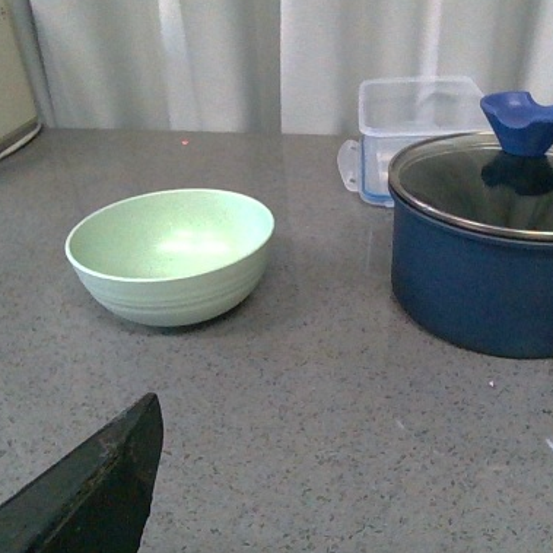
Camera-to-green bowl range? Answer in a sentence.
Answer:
From the viewpoint of this photo, the green bowl is 42.7 cm away.
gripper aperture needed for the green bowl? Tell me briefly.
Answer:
The green bowl is roughly 11.9 cm across.
